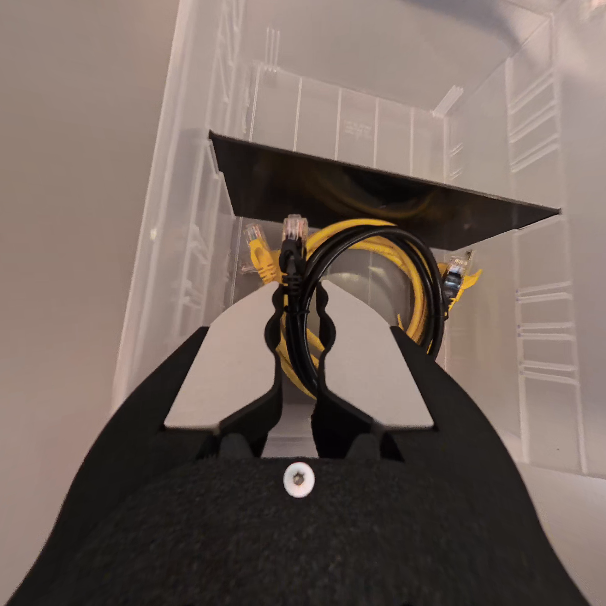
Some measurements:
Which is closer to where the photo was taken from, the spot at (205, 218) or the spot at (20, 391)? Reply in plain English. The nearer one is the spot at (205, 218).
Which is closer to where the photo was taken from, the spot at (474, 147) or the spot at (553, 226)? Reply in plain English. The nearer one is the spot at (553, 226).
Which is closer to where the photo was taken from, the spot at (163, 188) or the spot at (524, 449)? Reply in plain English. The nearer one is the spot at (163, 188).
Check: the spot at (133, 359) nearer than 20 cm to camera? Yep.
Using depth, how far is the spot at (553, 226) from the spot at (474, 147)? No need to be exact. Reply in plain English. Just about 10 cm.
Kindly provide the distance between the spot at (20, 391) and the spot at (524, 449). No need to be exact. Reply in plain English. Roughly 30 cm.
